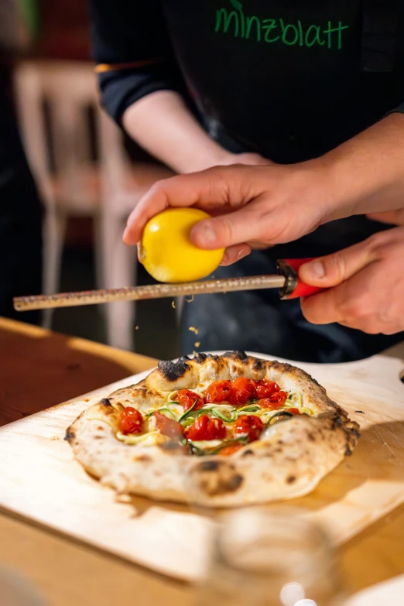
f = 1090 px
Q1. What would you say the width of the yellow lemon @ (176, 247) is? Use inches. Number only.
A1. 2.4

Q2. Tell me how far it is between the sleeve cuff @ (135, 87) and the cherry tomato @ (206, 429). Use inches. Number only.
A2. 19.1

Q3. Please tell me whether the sleeve cuff @ (135, 87) or the yellow lemon @ (176, 247) is farther from the camera.
A3. sleeve cuff

Q4. Looking at this picture, how long is the pizza @ (214, 433)? Use inches. Number only.
A4. 9.2

Q5. Length of the cherry tomato @ (206, 429) (longest side)? Use inches. Number only.
A5. 1.2

Q6. What is the depth value of the pizza @ (214, 433)? Use inches. Number only.
A6. 34.5

